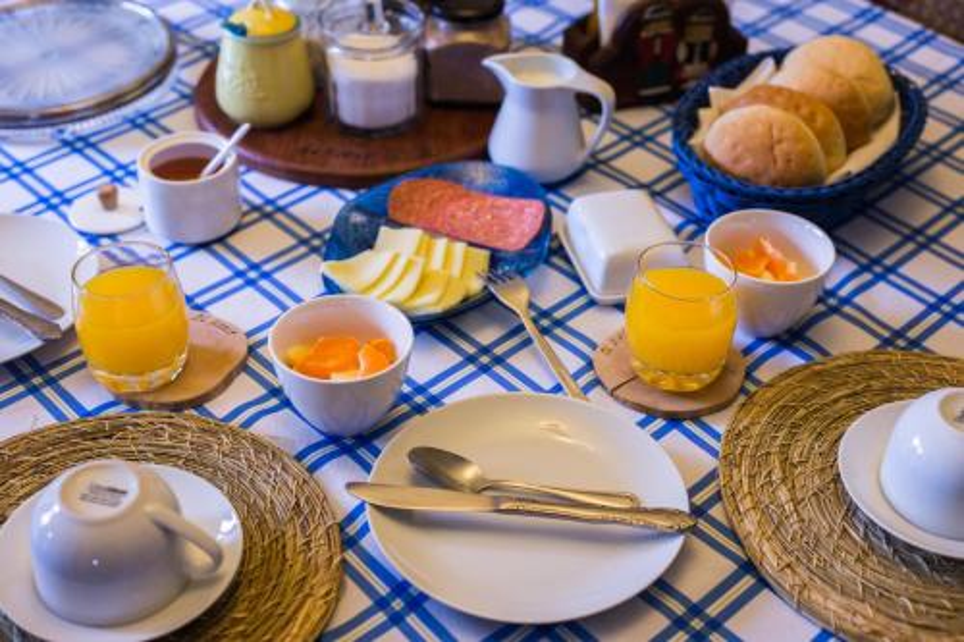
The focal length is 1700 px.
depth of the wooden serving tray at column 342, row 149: 1441 mm
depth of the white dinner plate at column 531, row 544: 1093 mm
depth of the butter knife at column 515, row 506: 1098 mm
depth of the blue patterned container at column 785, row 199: 1304 mm
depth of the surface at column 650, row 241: 1282 mm
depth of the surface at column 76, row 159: 1441 mm
